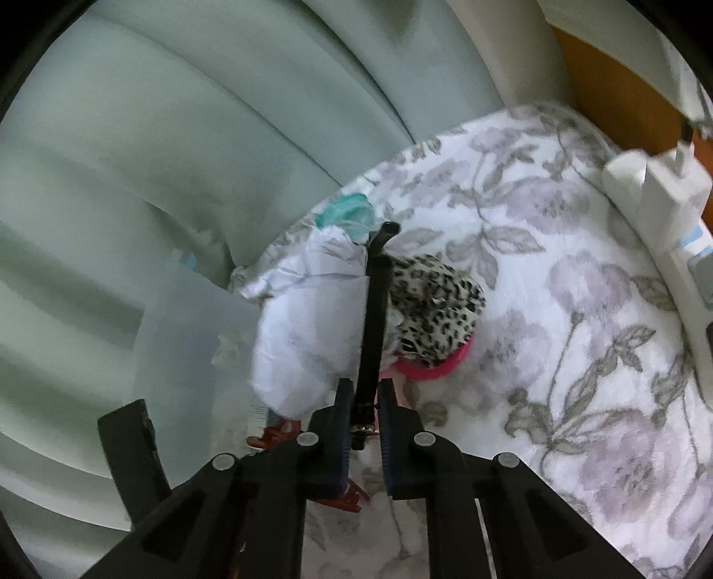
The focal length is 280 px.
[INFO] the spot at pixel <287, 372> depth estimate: 5.1 in.
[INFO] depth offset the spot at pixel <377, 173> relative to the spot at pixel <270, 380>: 7.3 in.
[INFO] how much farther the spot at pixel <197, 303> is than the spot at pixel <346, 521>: 3.3 in.
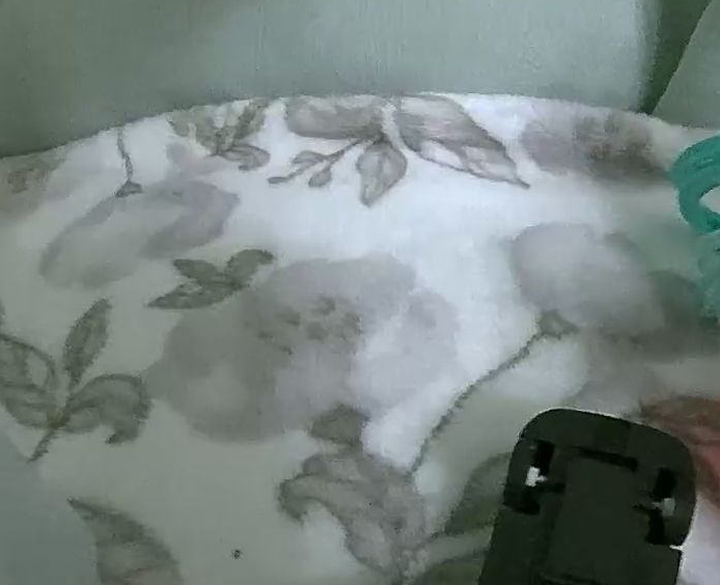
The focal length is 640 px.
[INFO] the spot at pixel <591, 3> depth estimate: 6.9 in.
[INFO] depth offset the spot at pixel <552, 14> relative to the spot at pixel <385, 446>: 1.7 in.
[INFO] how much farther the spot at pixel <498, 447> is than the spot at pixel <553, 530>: 1.4 in.
